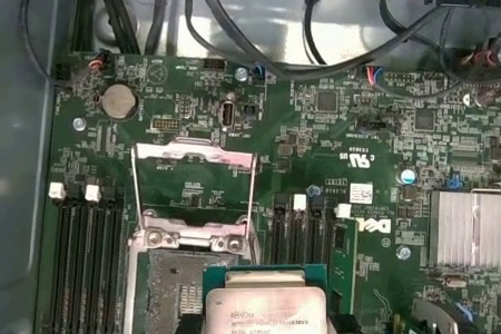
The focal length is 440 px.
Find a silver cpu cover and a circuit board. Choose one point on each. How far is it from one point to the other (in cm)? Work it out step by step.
Silver cpu cover: pixel (472, 232), depth ~ 24.4 cm
Circuit board: pixel (346, 146), depth ~ 26.0 cm
Difference across the image ~ 8.2 cm
Depth difference = 26.0 - 24.4 = 1.6 cm
Distance = sqrt(difference across the image**2 + depth difference**2) = sqrt(8.2**2 + 1.6**2) = 8.4 cm
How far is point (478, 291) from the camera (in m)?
0.253
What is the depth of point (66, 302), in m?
0.254
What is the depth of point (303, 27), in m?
0.279
